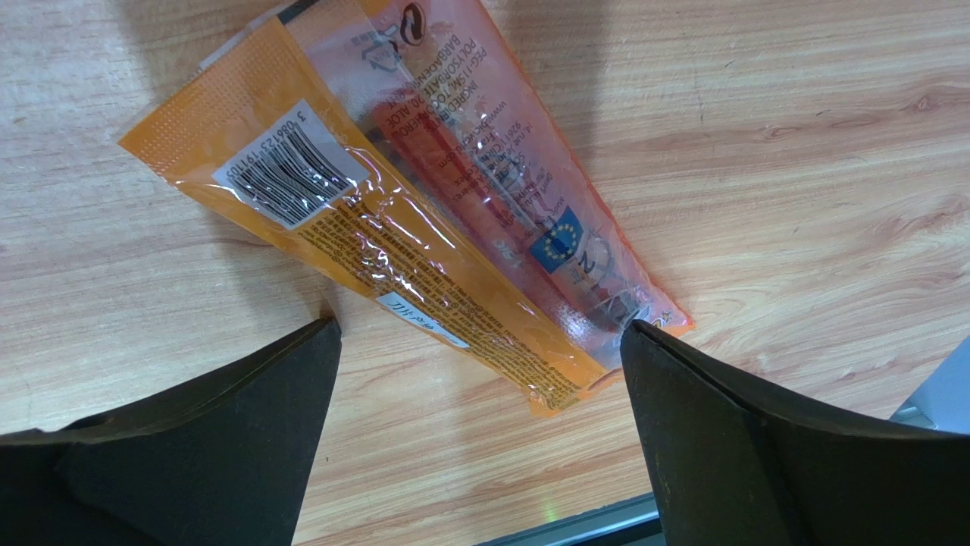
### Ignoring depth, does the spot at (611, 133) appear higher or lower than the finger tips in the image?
higher

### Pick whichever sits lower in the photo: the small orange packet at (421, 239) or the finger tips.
the finger tips

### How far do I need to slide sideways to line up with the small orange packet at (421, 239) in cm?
left by 1.2 centimetres

